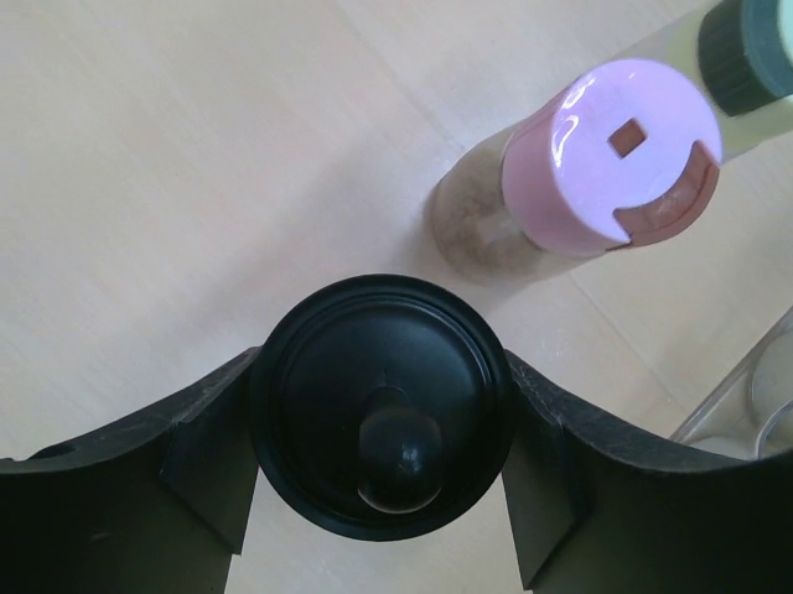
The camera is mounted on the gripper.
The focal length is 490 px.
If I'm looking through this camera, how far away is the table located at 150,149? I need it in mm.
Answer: Close to 204 mm.
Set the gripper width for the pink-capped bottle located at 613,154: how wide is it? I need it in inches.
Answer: Close to 1.5 in.
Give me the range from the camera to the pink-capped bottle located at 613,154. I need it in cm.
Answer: 11.5 cm from the camera.
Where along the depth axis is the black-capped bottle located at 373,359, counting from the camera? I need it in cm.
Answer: I'd say 10.8 cm.
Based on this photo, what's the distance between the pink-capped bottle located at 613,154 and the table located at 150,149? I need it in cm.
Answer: About 18.3 cm, straight-line.
